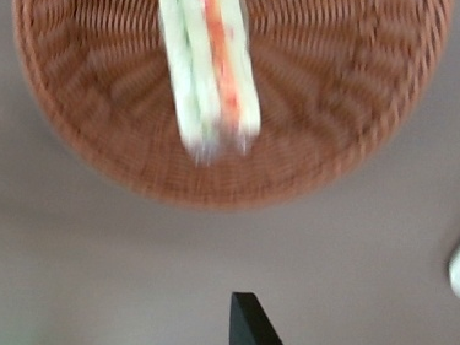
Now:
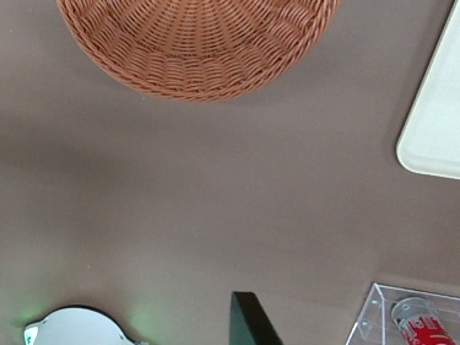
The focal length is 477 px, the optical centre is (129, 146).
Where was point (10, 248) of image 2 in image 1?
out of view
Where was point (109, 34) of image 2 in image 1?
[94, 113]
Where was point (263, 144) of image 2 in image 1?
[281, 246]
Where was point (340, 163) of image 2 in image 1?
[375, 275]
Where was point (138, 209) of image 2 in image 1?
[121, 301]
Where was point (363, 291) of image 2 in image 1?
out of view
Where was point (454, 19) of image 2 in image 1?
out of view
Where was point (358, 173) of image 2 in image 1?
[396, 287]
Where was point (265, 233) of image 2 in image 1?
hidden
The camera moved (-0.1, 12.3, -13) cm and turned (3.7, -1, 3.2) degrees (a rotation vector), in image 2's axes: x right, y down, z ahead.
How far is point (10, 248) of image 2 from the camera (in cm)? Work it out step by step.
Match in image 1: out of view, so can't triangulate
Depth by eye ≈ 71.6 cm
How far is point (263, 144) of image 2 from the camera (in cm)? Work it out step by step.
Match in image 1: (281, 246)
Lens distortion: small
With the camera's turn undone = (281, 246) rotated by (-3.7, 1, -3.2) degrees = (299, 270)
Parallax in y = 270 − 144 = 126 px
Pixels from centre = 270 − 146 = 124 px
Depth = (focal length × move down − pixels from centre × move ahead) ÷ parallax = (477 × 12.3 − 124 × (-13)) ÷ 126 = (5867.1 − (-1612)) ÷ 126 = 7479.1 ÷ 126 = 59.4 cm
